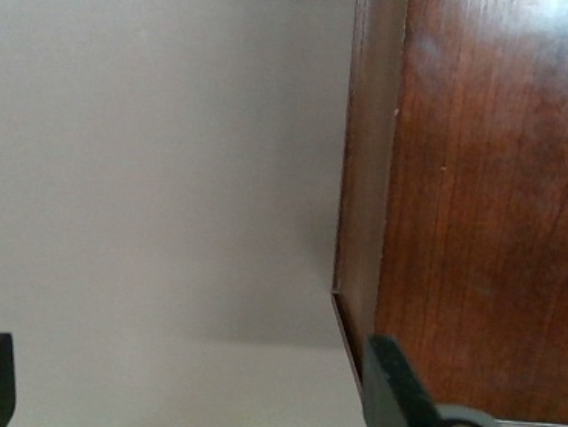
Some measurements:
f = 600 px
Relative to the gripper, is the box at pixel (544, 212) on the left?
Nope
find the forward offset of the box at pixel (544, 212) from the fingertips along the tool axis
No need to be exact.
0.25 m
